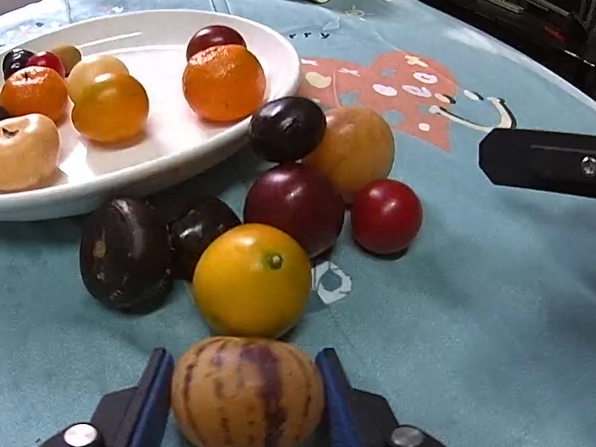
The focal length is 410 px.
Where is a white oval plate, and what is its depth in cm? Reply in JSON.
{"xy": [135, 189], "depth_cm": 15.7}
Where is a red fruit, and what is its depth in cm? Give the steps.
Pixel: (385, 216)
Edge pixels: (386, 178), (386, 256)
Size in pixels = 256 − 178 = 78 px
True size ≈ 3.1 cm
Distance = focal length × true size ÷ size in pixels = 410 × 3.1 ÷ 78 = 16.3 cm
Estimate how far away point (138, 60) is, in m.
0.294
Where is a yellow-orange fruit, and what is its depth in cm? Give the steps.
Pixel: (251, 280)
Edge pixels: (192, 277), (311, 283)
Size in pixels = √((311 − 192)² + (283 − 277)²) = 119 px
True size ≈ 3.7 cm
Distance = focal length × true size ÷ size in pixels = 410 × 3.7 ÷ 119 = 12.7 cm
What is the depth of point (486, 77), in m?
0.283
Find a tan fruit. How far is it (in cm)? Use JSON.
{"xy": [354, 150], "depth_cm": 16.3}
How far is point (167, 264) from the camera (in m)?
0.138
